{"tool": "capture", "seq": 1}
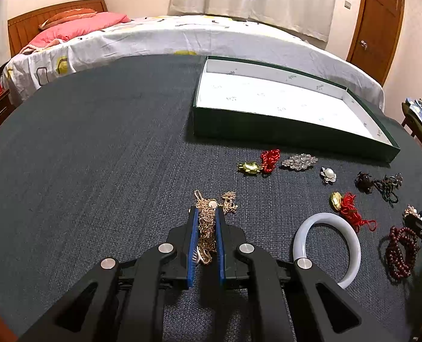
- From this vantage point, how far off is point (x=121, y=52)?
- The photo places point (x=121, y=52) at a depth of 50.3 centimeters.
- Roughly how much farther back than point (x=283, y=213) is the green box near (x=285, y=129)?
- The camera's distance to the green box near (x=285, y=129) is greater than its distance to point (x=283, y=213) by 3.6 centimeters.
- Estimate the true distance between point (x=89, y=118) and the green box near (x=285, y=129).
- The actual distance between point (x=89, y=118) and the green box near (x=285, y=129) is close to 24.5 centimeters.
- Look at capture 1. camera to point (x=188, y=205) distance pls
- The distance between the camera and point (x=188, y=205) comes out to 14.0 centimeters.
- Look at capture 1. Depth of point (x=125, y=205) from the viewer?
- The camera is separated from point (x=125, y=205) by 13.4 centimeters.
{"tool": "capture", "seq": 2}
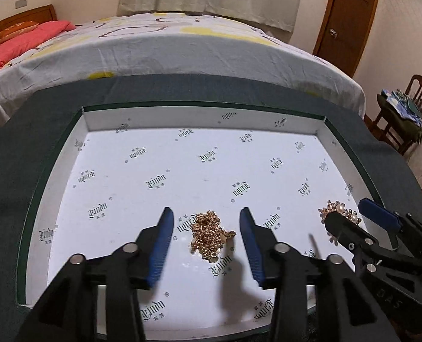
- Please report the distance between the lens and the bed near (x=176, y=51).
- The photo places the bed near (x=176, y=51) at a depth of 35.6 centimeters.
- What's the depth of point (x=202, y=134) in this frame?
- Point (x=202, y=134) lies at roughly 21.1 centimeters from the camera.
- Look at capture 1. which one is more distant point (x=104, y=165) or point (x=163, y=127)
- Between point (x=104, y=165) and point (x=163, y=127), the one lying at greater depth is point (x=163, y=127).
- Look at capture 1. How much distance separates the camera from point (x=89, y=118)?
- In camera coordinates, point (x=89, y=118) has a depth of 20.7 centimeters.
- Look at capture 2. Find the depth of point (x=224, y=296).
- Point (x=224, y=296) sits 10.8 centimeters from the camera.
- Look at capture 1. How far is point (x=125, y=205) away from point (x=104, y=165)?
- A string stretched from point (x=125, y=205) to point (x=104, y=165) would measure 5.2 centimeters.
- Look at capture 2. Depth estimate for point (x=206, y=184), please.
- The photo places point (x=206, y=184) at a depth of 16.9 centimeters.
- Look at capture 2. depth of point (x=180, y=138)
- Point (x=180, y=138) has a depth from the camera of 20.3 centimeters.
